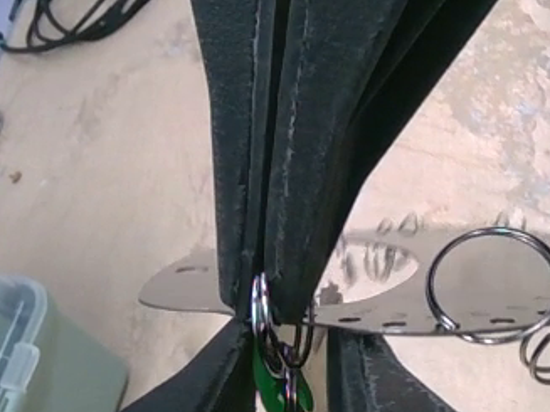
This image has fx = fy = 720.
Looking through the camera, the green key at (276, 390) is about 12 centimetres away.
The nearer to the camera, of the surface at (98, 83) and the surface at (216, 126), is the surface at (216, 126).
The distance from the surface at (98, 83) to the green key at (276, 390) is 65 centimetres.
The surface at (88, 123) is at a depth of 70 centimetres.
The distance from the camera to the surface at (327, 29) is 9 centimetres.
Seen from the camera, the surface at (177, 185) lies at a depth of 60 centimetres.
